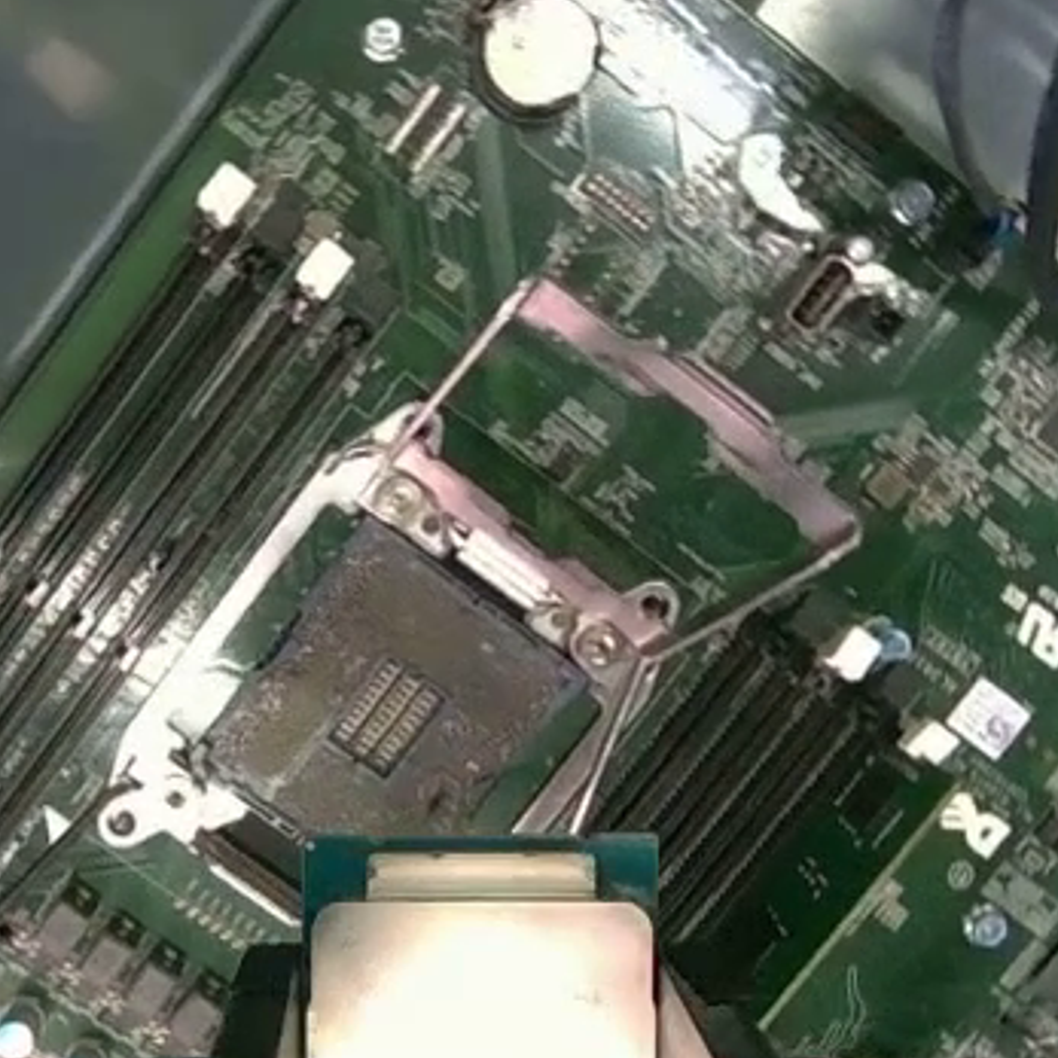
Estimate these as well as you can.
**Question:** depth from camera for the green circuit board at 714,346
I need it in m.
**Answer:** about 0.226 meters

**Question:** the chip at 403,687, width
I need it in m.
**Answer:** about 0.048 meters

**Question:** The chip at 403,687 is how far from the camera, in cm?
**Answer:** about 22.8 centimeters

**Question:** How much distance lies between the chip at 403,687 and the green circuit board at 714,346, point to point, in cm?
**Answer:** about 8.7 centimeters

